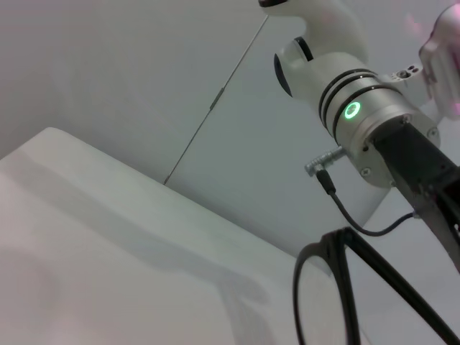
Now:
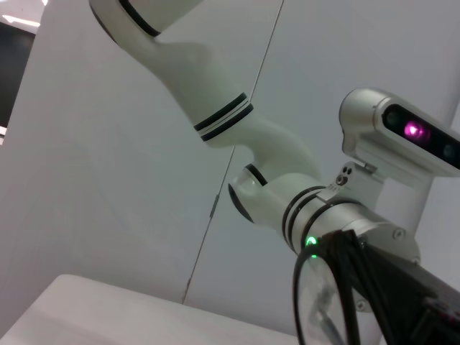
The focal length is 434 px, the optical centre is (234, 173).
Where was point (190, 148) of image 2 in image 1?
[206, 32]
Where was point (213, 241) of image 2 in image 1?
[207, 134]
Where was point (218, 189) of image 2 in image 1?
[225, 82]
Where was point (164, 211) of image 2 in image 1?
[165, 92]
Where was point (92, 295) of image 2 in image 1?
[79, 155]
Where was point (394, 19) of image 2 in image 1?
out of view
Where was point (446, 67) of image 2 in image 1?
out of view
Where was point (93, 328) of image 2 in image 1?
[76, 184]
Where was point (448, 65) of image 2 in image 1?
out of view
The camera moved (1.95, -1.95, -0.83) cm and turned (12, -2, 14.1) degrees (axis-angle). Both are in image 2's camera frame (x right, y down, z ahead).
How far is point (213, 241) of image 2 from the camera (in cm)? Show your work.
In image 1: (207, 134)
Lens distortion: small
With the camera's turn undone = (207, 134) rotated by (-12, 2, -14.1) degrees = (224, 230)
Shift in x = 224 - 213 = 11 px
Pixels from centre = 224 - 234 = -10 px
Depth = (focal length * move right - pixels from centre * move ahead) / shift = (434 * 1.95 - (-10) * (-0.83)) / 11 = (846.3 - 8.3) / 11 = 838 / 11 = 76.2 cm
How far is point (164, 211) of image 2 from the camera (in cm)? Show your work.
In image 1: (165, 92)
Lens distortion: small
With the camera's turn undone = (165, 92) rotated by (-12, 2, -14.1) degrees = (175, 200)
Shift in x = 175 - 164 = 11 px
Pixels from centre = 175 - 234 = -59 px
Depth = (focal length * move right - pixels from centre * move ahead) / shift = (434 * 1.95 - (-59) * (-0.83)) / 11 = (846.3 - 48.97) / 11 = 797.33 / 11 = 72.5 cm
